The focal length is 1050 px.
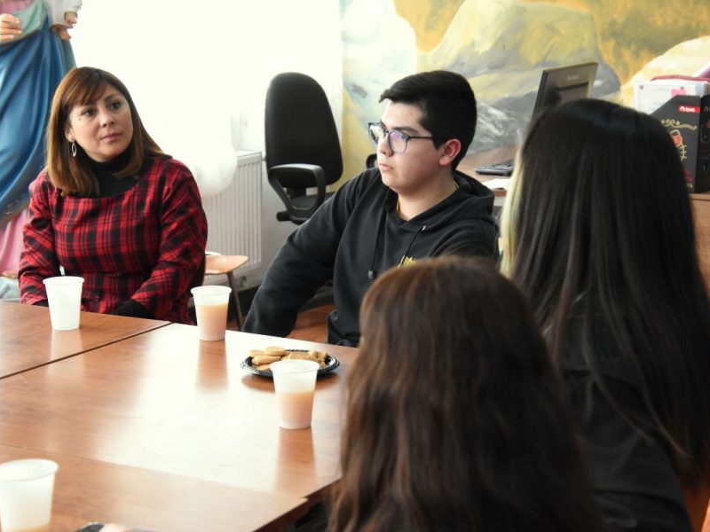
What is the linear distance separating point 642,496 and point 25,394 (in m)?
1.10

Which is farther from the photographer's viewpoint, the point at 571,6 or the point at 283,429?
the point at 571,6

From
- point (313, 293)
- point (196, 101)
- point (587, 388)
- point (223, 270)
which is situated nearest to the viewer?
point (587, 388)

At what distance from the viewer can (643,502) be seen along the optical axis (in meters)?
1.18

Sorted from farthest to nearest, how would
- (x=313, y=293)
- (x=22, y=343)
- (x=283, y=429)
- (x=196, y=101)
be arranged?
1. (x=196, y=101)
2. (x=313, y=293)
3. (x=22, y=343)
4. (x=283, y=429)

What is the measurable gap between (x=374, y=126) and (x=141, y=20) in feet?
7.14

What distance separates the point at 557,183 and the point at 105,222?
1724 mm

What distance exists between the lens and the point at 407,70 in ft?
17.4

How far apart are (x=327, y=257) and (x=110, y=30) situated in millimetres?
2173

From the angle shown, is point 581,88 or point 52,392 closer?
point 52,392

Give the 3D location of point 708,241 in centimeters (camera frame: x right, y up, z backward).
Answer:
(116, 8, -346)

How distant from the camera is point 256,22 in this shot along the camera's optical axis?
5010mm

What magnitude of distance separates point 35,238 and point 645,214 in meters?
1.97

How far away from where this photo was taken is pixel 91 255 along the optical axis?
9.07ft

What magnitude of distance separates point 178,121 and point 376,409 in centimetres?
366

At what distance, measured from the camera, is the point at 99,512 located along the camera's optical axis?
133 centimetres

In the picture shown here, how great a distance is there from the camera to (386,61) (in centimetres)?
536

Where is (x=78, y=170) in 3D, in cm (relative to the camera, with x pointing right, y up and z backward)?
(-74, 26, -281)

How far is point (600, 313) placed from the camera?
1249 millimetres

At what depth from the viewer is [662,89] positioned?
3.40 m

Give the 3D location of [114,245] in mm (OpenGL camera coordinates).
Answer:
(-630, 55, -2753)

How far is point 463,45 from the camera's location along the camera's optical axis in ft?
17.0

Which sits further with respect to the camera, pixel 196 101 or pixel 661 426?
pixel 196 101
